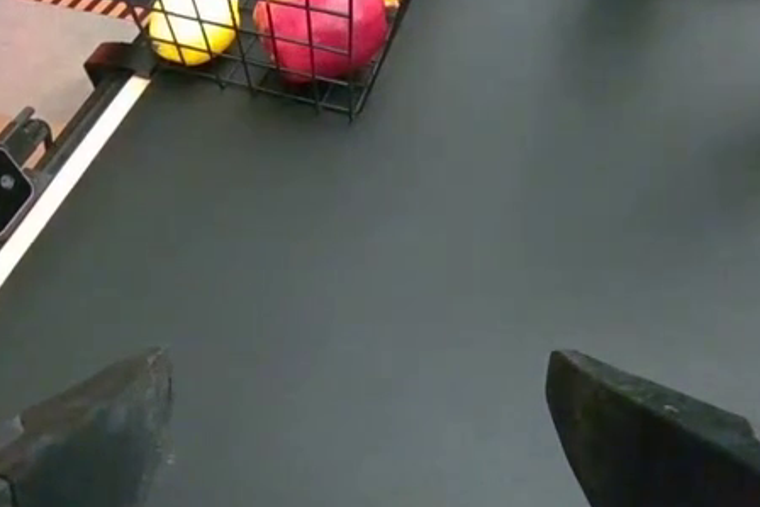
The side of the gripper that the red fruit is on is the left.
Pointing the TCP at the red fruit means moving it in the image up.
